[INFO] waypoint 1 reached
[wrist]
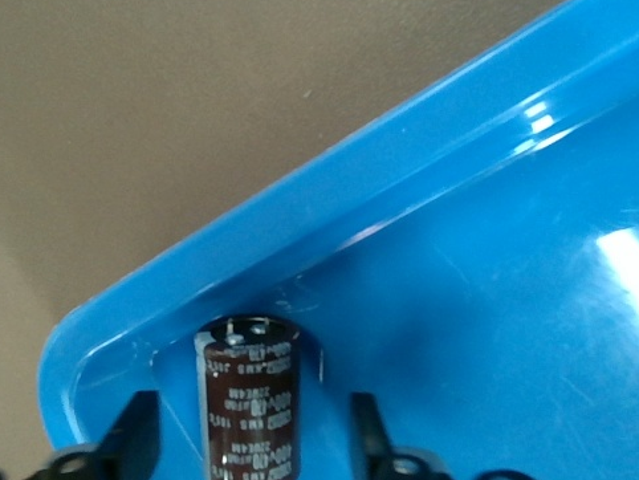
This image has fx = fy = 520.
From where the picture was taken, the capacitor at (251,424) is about 5 inches away.
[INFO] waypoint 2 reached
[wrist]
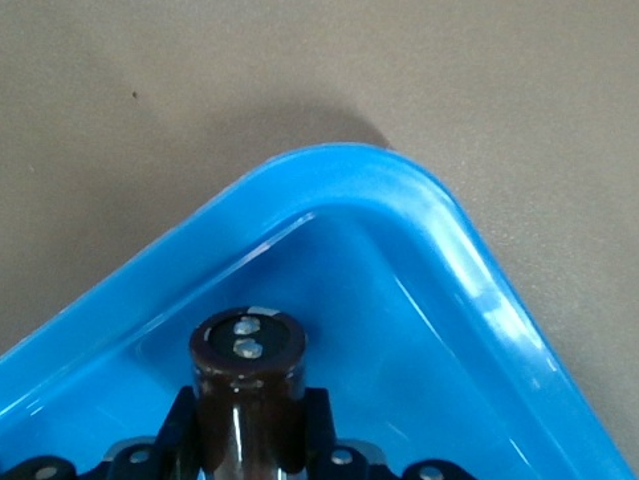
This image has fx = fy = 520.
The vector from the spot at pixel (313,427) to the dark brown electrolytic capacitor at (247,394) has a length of 1 inch.
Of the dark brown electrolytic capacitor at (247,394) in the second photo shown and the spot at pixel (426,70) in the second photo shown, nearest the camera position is the dark brown electrolytic capacitor at (247,394) in the second photo shown.
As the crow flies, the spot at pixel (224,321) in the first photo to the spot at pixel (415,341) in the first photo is 2 inches.
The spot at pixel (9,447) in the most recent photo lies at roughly 7 inches from the camera.
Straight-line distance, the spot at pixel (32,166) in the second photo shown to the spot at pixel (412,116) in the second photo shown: 4 inches.
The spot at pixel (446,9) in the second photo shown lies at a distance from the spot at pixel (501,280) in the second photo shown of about 3 inches.
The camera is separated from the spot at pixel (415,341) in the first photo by 6 inches.
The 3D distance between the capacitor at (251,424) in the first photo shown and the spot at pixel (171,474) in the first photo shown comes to 2 inches.
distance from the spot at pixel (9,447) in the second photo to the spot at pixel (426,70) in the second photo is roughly 7 inches
